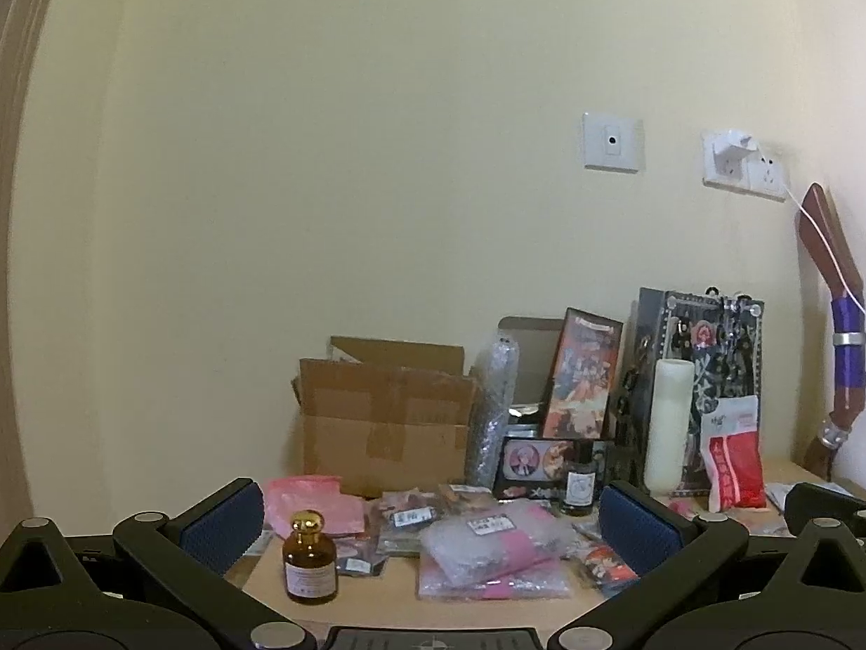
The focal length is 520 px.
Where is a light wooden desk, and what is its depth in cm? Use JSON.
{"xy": [355, 606], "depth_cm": 40.4}
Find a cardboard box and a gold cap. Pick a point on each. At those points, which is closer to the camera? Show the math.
Cardboard box: pixel (384, 415), depth ~ 58.7 cm
Gold cap: pixel (307, 521), depth ~ 40.2 cm
Depths: 40.2 < 58.7
Closer: gold cap
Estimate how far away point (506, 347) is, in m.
0.593
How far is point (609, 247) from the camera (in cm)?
70.2
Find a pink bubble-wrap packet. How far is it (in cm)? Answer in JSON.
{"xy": [489, 547], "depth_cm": 41.1}
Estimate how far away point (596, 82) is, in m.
0.660
